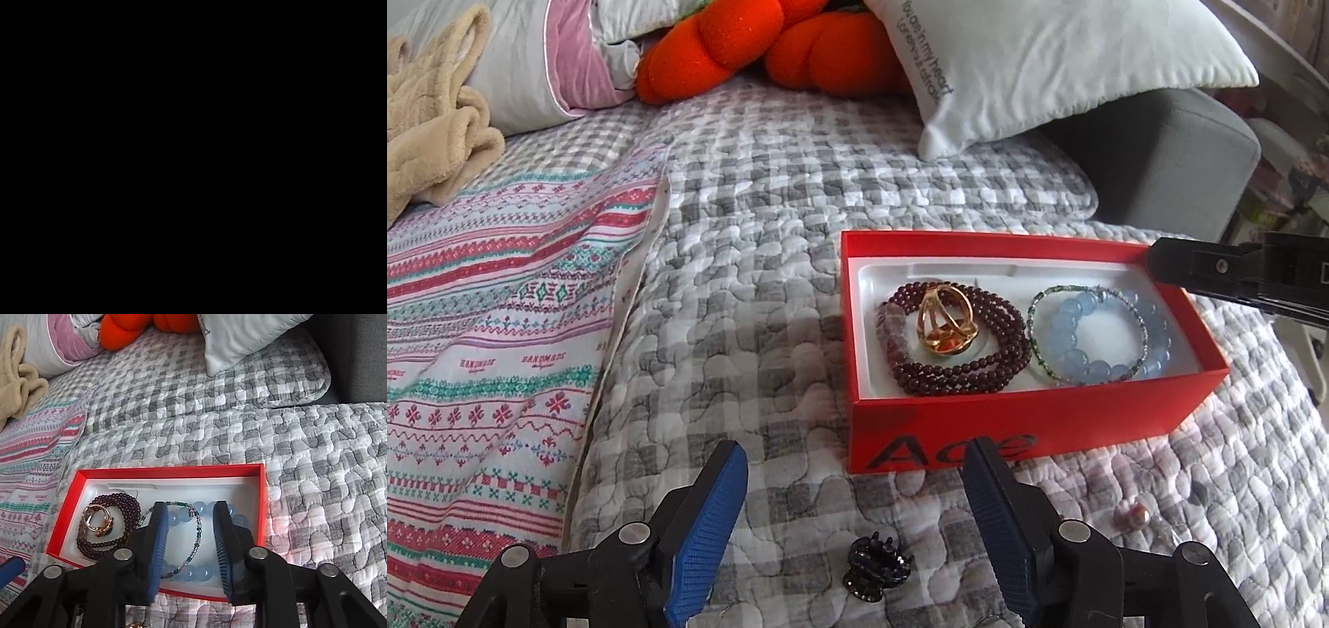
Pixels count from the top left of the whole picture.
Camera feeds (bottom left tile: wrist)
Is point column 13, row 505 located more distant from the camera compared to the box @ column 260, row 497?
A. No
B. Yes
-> B
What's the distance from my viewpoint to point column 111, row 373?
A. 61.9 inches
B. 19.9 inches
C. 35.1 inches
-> B
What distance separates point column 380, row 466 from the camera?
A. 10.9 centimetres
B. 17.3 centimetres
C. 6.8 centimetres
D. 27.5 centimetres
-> B
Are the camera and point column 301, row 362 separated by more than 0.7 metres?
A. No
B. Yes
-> A
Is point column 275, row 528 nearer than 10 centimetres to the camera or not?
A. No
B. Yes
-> A
